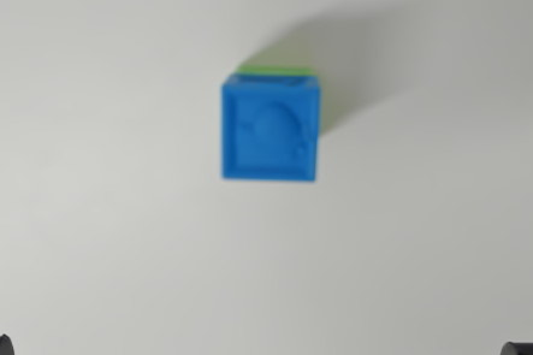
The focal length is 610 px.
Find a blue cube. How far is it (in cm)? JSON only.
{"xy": [268, 108], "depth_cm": 33.5}
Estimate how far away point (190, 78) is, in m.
0.433
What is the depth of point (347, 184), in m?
0.453
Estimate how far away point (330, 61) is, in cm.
42.7
